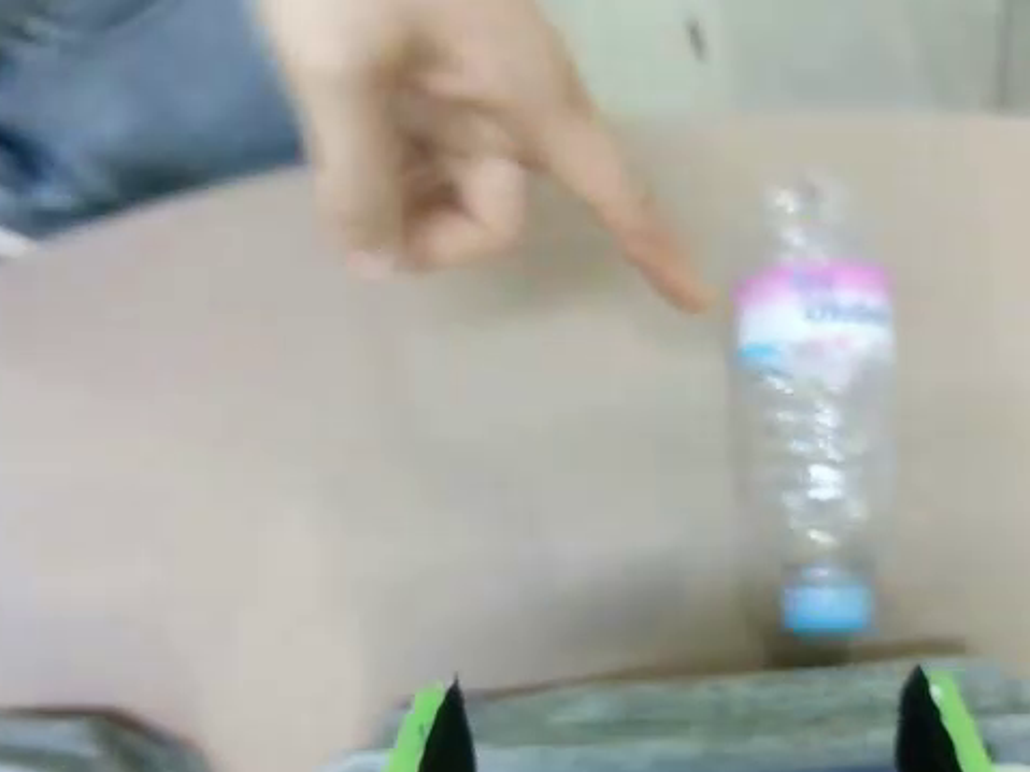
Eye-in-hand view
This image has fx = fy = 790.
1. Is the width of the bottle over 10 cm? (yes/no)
No.
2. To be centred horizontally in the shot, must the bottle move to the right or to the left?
left
